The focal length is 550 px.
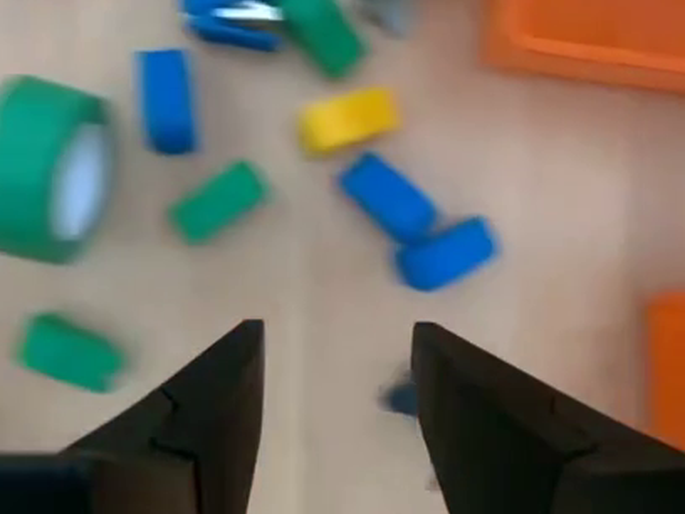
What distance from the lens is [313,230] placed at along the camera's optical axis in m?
0.223

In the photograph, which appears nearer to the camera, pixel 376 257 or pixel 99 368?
pixel 99 368

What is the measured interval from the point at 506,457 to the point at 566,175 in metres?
0.193

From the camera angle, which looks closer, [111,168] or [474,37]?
[111,168]

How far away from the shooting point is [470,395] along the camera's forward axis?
0.265ft

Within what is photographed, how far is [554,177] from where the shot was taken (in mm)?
239

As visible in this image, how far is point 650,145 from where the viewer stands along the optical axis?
245 mm

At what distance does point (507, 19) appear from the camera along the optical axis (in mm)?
178

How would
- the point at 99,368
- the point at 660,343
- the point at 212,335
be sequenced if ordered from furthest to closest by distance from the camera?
1. the point at 660,343
2. the point at 212,335
3. the point at 99,368

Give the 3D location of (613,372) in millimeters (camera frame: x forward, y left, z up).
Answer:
(249, -118, -50)

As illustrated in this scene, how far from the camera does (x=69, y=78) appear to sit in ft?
0.668

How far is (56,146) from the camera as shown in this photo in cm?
15.2

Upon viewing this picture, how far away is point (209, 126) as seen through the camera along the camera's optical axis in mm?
214

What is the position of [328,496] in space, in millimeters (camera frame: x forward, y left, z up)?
(231, 6, -101)

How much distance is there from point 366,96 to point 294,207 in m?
0.052

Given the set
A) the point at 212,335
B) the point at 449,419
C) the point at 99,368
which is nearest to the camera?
the point at 449,419

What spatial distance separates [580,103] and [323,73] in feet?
0.361

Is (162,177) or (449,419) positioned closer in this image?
(449,419)

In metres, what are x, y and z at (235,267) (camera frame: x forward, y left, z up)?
(0.219, 0.044, -0.004)

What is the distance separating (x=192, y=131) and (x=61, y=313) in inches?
3.55

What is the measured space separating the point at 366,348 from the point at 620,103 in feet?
0.492

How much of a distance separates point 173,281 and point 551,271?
0.522ft

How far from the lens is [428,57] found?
22.7cm
